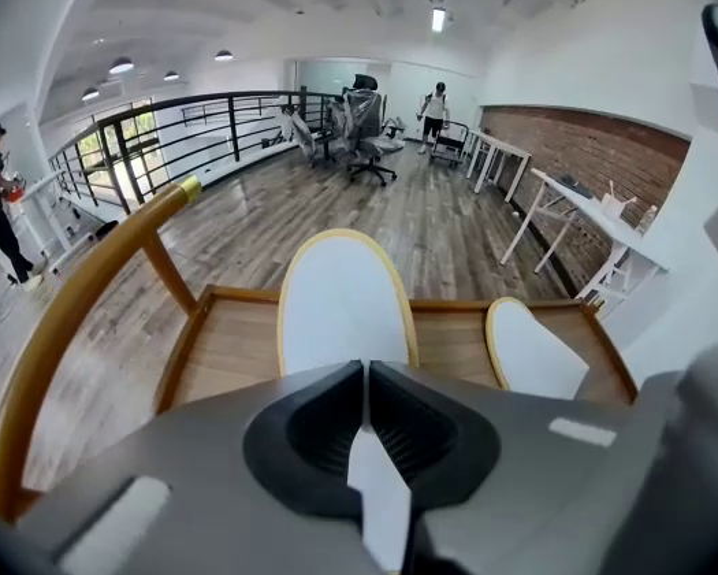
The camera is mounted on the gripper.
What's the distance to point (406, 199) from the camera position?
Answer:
2.05m
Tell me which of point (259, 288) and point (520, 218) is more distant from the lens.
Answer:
point (520, 218)
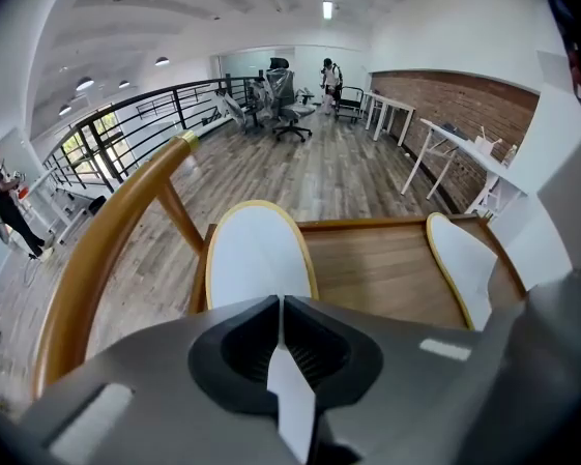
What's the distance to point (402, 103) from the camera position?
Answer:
2.13m
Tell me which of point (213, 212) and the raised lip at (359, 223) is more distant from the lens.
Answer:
point (213, 212)
